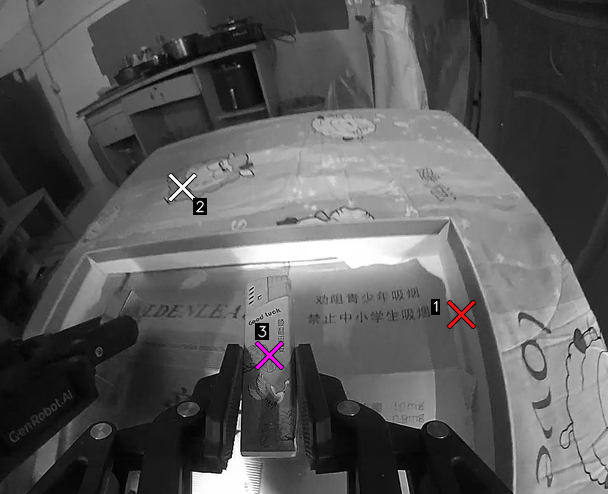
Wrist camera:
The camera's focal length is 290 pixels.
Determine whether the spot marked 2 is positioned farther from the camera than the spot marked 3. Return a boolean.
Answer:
true
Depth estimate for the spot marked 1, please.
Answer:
5.8 inches
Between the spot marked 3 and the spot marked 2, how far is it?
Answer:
11.2 inches
